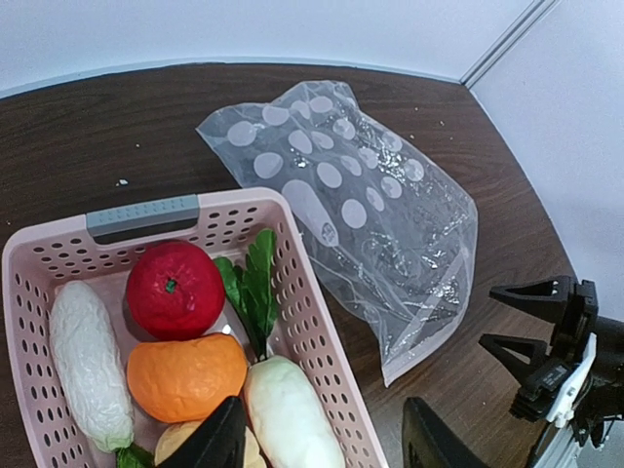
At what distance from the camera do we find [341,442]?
0.226 meters

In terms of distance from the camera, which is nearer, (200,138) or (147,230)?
(147,230)

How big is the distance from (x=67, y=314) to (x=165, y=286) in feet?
0.261

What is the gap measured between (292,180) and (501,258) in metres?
0.366

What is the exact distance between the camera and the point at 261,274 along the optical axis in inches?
9.94

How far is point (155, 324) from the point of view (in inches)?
7.65

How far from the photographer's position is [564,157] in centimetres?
58.2

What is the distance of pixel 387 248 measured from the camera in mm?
294

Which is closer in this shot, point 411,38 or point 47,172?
point 47,172

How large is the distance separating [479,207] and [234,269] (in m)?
0.397

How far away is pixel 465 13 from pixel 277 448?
73.6cm

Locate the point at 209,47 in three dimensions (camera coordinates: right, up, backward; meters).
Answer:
(-0.156, 0.277, -0.388)

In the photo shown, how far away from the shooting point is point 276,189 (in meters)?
0.264

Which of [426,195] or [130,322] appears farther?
[426,195]

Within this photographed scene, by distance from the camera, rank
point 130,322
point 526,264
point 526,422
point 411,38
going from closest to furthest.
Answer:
point 130,322, point 526,422, point 526,264, point 411,38

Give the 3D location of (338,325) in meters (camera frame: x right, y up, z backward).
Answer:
(0.018, -0.078, -0.309)

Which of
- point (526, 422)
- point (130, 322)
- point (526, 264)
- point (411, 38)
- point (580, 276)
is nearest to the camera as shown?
point (130, 322)

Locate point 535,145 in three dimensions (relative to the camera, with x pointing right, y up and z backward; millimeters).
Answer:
(506, 230, -634)

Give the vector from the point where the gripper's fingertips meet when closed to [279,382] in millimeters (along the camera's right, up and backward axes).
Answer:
(-30, -47, -127)

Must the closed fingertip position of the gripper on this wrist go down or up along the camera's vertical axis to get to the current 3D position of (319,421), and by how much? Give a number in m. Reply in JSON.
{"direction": "down", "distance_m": 0.076}

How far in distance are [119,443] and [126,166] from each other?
25.2 cm

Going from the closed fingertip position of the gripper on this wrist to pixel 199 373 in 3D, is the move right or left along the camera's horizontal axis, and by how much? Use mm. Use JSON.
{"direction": "left", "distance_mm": 73}

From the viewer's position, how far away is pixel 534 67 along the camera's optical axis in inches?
22.46

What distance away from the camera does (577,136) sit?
53.9cm

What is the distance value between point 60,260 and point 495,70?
0.894m

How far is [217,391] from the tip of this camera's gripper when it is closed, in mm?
114

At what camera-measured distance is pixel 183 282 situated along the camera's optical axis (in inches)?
7.93
